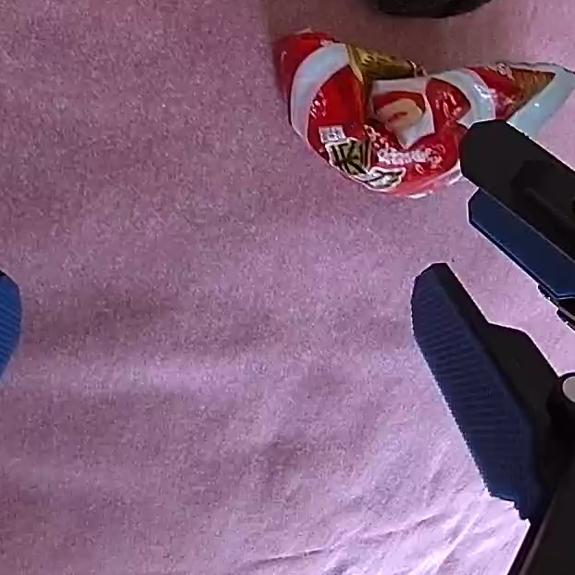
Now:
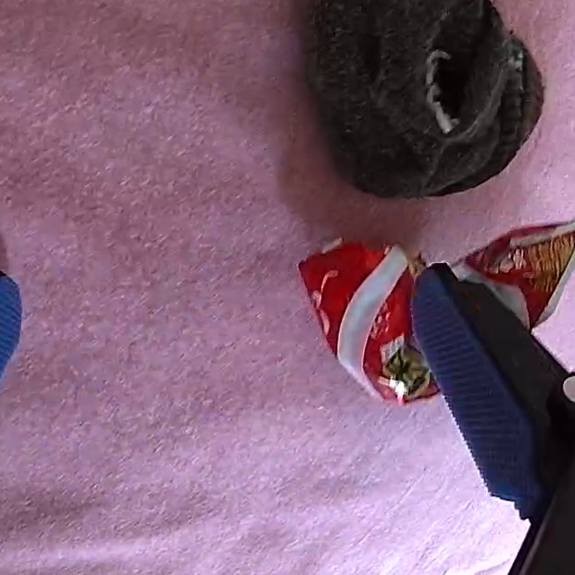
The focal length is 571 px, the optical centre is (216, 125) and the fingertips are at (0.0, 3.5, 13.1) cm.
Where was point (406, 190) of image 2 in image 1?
[418, 0]
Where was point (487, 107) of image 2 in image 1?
out of view
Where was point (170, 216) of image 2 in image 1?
[235, 16]
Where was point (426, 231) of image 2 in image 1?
[439, 56]
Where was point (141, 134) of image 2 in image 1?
out of view
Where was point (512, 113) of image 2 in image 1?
out of view
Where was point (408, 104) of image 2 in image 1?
out of view
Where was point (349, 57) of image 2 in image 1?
out of view
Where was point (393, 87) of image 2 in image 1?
out of view
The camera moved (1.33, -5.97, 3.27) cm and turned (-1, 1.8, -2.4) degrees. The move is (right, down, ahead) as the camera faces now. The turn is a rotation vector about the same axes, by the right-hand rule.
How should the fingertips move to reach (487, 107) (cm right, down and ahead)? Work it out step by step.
In image 1: out of view, so can't triangulate
Depth ≈ 13.1 cm
Right of the camera ≈ 6.8 cm
Down from the camera ≈ -0.4 cm
From the fingertips = (right, down, depth) - fingertips = (6.8, -0.4, 13.1) - (0.0, 3.5, 13.1) = (6.8, -3.9, 0.0) cm
Between the fingers? no
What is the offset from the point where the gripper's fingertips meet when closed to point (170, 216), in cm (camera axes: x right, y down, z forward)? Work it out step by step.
In image 1: (235, 16)
Lens distortion: small
With the camera's turn undone = (235, 16) rotated by (1, -1.8, 2.4) degrees = (222, 6)
Shift in y = 6 - 216 = -210 px
Pixels from centre = 6 - 125 = -119 px
Depth = (focal length × move down - pixels from centre × move ahead) / shift = (571 × (-5.97) - (-119) × 3.27) / (-210) = (-3408.87 - (-389.13)) / (-210) = -3019.74 / (-210) = 14.4 cm
Right of the camera = (x - centre x) × depth / focal length = (170 - 216) × 14.4 / 571 = -1.2 cm
Down from the camera = (y - centre y) × depth / focal length = (216 - 125) × 14.4 / 571 = 2.3 cm
From the fingertips = (right, down, depth) - fingertips = (-1.2, 2.3, 14.4) - (0.0, 3.5, 13.1) = (-1.2, -1.2, 1.3) cm
Between the fingers? no
